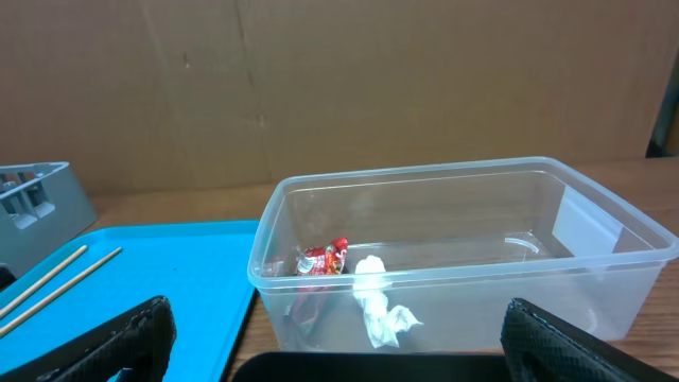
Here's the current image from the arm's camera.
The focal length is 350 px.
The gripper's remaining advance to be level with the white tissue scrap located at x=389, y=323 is 5.4 in.
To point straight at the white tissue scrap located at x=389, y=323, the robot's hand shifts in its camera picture down.
